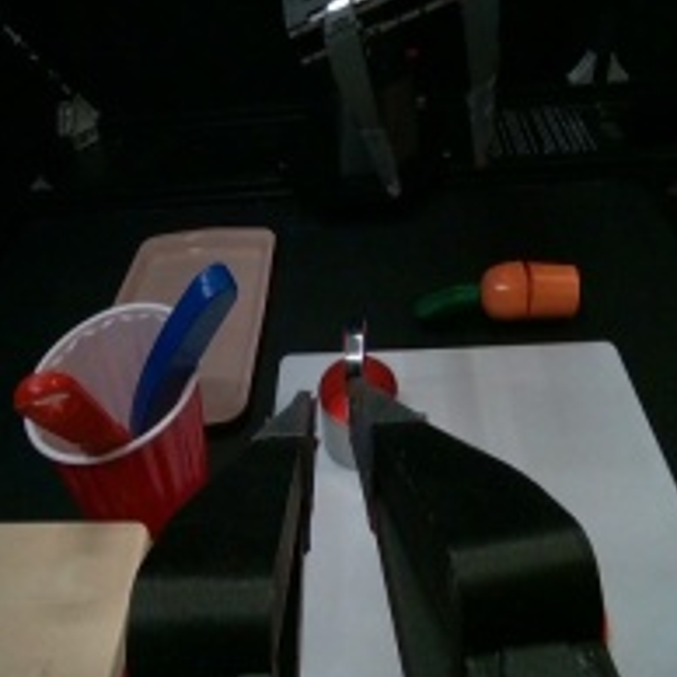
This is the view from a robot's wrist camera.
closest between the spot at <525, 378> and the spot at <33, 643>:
the spot at <33, 643>
